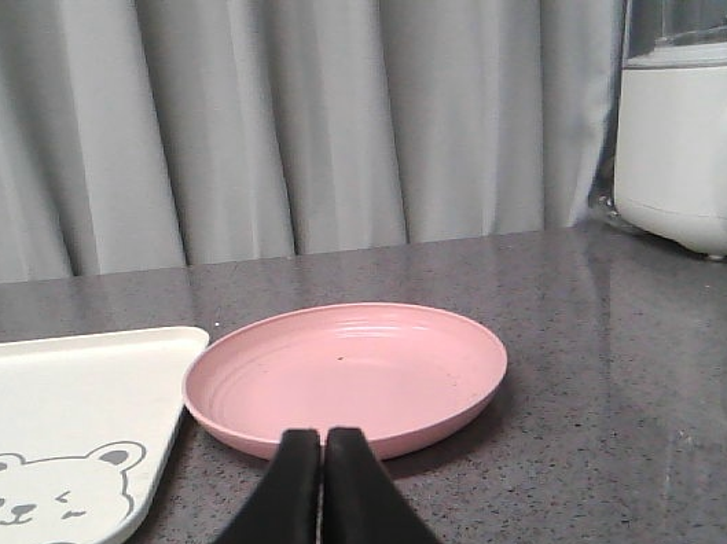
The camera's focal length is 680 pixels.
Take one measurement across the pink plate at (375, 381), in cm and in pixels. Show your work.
Real span ≈ 19.2 cm
Edges: (184, 381), (502, 381)
Span in pixels = 502 − 184 = 318 px
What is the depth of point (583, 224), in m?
0.771
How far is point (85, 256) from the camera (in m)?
0.799
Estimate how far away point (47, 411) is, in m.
0.454
